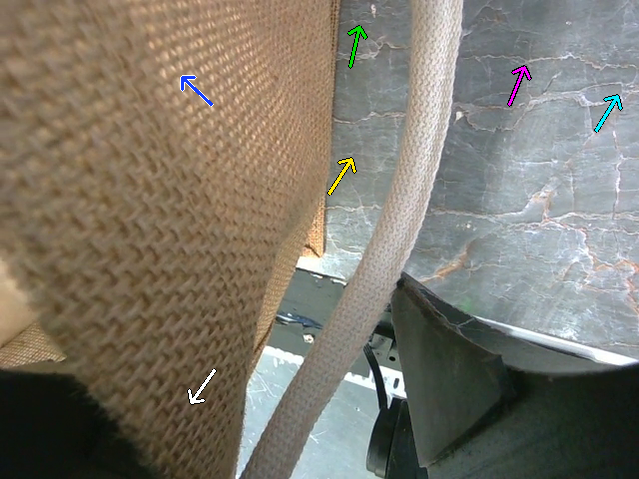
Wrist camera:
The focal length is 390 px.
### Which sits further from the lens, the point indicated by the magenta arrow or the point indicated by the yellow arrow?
The point indicated by the yellow arrow is the farther one.

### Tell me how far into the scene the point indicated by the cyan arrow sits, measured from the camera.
About 20.4 cm.

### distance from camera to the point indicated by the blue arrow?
Maybe 8.1 cm.

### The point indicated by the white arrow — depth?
That's 7.7 cm.

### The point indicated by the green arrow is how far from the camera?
22.9 cm or so.

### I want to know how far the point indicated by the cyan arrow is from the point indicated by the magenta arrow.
My estimate is 4.9 cm.

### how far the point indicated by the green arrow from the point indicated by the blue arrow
About 18.2 cm.

